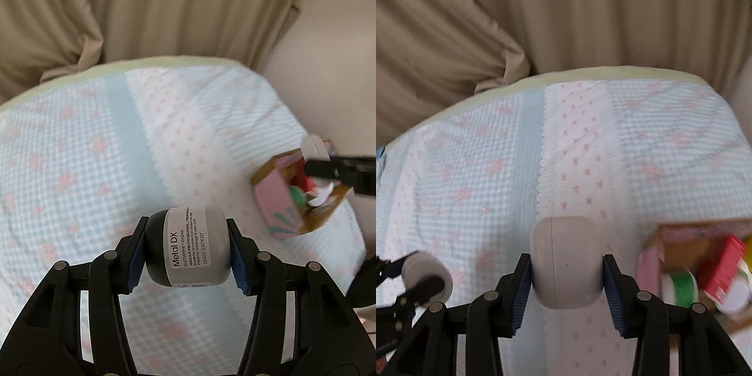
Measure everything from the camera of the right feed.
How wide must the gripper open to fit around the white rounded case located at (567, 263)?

approx. 4.4 centimeters

